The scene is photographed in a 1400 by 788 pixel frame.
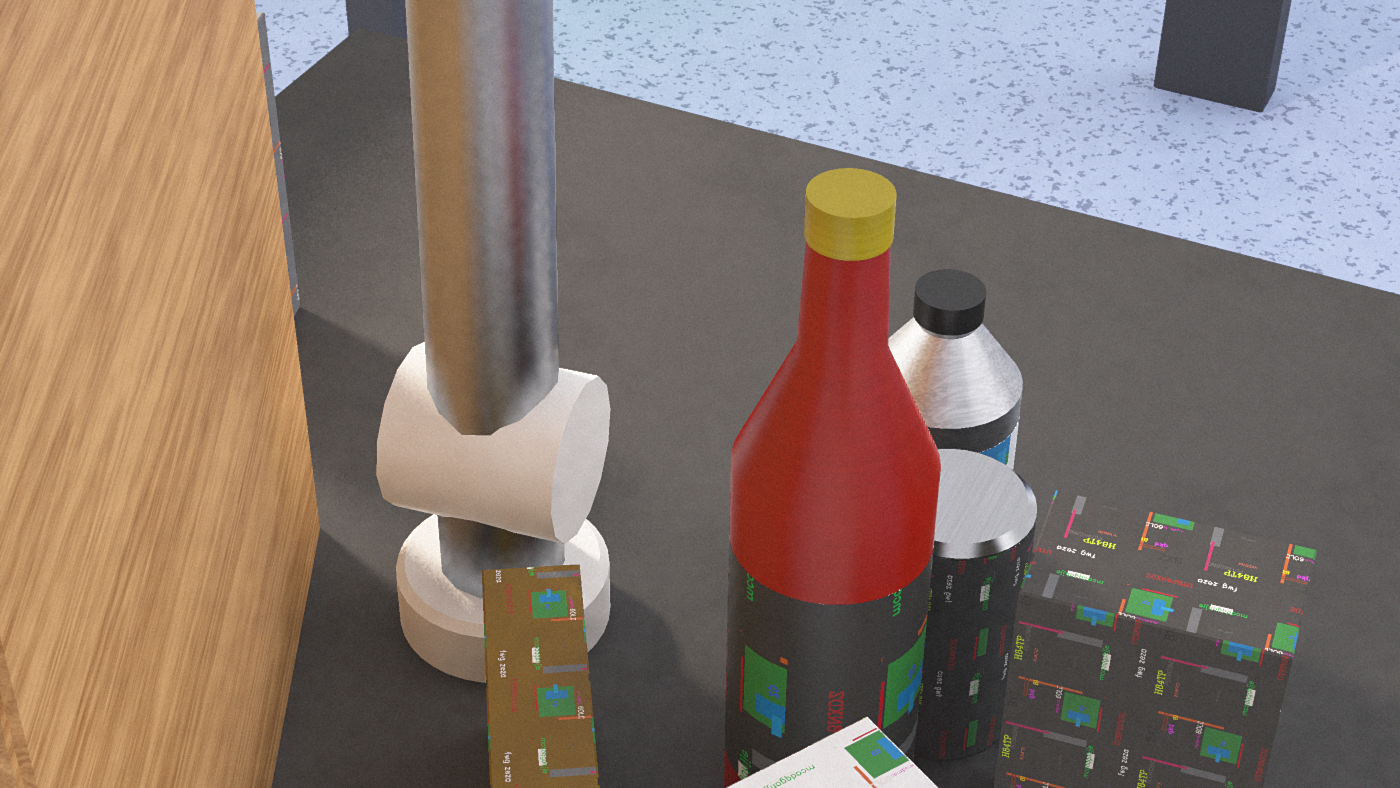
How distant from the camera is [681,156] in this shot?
52.97 inches

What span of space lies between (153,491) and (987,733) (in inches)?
15.24

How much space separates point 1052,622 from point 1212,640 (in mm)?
57

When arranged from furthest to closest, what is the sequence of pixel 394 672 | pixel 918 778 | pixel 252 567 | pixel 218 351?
pixel 394 672
pixel 252 567
pixel 218 351
pixel 918 778

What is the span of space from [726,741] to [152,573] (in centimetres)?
27.0

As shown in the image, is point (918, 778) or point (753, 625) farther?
point (753, 625)

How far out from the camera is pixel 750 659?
868 millimetres

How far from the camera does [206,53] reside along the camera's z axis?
0.823 meters

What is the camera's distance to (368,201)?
130.6 cm

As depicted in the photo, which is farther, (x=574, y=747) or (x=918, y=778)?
(x=574, y=747)

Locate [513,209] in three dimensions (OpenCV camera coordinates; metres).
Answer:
(-0.071, -0.070, 0.885)

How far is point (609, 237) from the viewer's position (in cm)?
127.9

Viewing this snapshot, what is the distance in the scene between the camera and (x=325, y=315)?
4.002 ft

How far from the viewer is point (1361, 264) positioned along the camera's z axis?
2.556m

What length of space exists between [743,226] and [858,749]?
58.0cm

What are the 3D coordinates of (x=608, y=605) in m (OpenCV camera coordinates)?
(-0.041, 0.094, 1.030)

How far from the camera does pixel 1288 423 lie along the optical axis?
1.155m

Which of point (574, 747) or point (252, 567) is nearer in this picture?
point (574, 747)

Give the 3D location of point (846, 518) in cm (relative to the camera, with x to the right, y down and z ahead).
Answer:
(5.1, 4.3, 80.8)

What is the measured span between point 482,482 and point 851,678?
18.5cm

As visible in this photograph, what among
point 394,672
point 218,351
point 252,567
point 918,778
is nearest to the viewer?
point 918,778

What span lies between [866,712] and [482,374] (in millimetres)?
204

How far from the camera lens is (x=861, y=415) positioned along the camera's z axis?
0.799 meters
